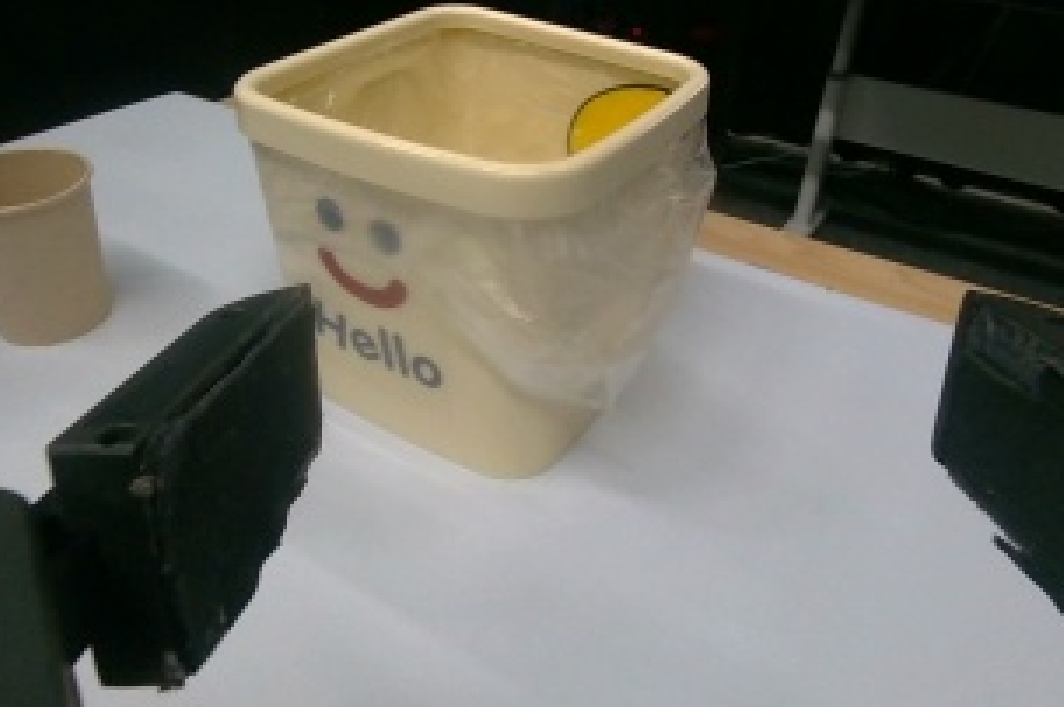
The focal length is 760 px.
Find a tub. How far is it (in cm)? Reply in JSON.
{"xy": [467, 232], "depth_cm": 25.9}
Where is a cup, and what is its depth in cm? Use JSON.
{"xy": [19, 243], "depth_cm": 34.8}
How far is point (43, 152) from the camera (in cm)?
39.0
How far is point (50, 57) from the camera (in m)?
0.906
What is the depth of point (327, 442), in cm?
34.0
